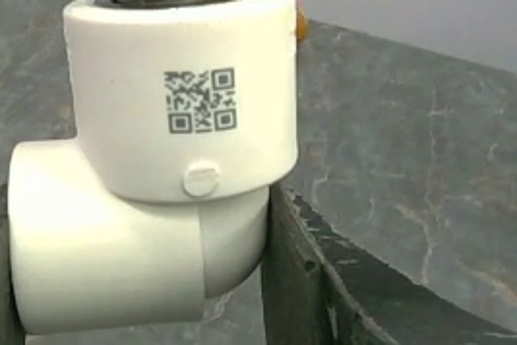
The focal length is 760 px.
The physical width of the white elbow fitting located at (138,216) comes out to 5 cm.
